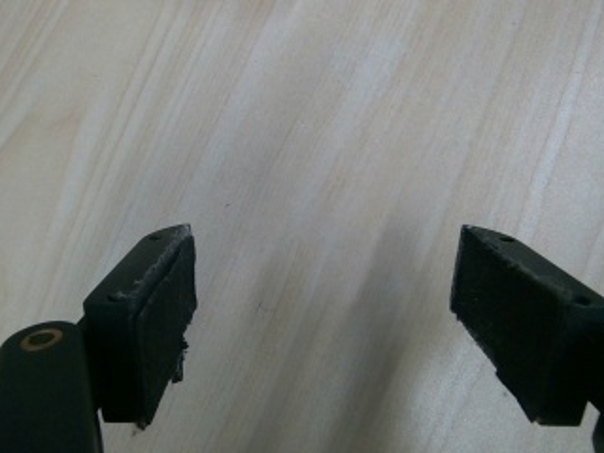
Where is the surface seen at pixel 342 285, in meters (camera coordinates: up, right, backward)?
(-0.019, 0.013, -0.132)

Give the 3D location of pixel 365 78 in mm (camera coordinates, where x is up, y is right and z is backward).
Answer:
(51, 22, -141)

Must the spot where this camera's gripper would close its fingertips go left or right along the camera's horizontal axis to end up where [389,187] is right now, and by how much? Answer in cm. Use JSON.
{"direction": "right", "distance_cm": 2.3}

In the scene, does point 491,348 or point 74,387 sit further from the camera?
point 491,348

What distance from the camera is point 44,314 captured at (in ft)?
0.449

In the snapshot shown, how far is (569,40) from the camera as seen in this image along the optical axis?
13.8 centimetres

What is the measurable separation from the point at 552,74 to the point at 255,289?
12.1 cm

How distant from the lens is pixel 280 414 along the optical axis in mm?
128

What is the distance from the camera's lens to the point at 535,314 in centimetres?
7.4

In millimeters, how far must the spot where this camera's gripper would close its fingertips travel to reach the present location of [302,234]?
23

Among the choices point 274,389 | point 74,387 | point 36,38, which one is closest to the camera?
point 74,387

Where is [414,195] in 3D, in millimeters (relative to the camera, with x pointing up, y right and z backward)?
(10, 37, -135)

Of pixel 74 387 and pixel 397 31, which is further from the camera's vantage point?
pixel 397 31

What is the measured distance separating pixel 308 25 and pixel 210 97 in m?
0.043

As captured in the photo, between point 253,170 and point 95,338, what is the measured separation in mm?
83

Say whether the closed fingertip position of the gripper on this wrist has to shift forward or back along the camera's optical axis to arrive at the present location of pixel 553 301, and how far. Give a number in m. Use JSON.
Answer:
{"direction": "back", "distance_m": 0.044}

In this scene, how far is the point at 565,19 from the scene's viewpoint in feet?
0.458

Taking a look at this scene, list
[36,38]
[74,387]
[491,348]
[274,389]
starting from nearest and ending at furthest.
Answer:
[74,387] < [491,348] < [274,389] < [36,38]

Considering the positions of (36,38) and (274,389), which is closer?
(274,389)

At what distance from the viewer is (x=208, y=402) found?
0.130 m

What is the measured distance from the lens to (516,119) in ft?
0.446

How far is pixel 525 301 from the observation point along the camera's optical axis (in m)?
0.077

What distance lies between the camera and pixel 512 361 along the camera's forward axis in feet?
0.263

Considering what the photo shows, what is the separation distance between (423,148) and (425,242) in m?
0.031

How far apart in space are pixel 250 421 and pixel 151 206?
0.078 meters

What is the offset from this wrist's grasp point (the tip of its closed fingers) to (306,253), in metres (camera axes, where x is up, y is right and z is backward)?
(-0.001, -0.004, -0.021)

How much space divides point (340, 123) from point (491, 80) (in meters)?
0.052
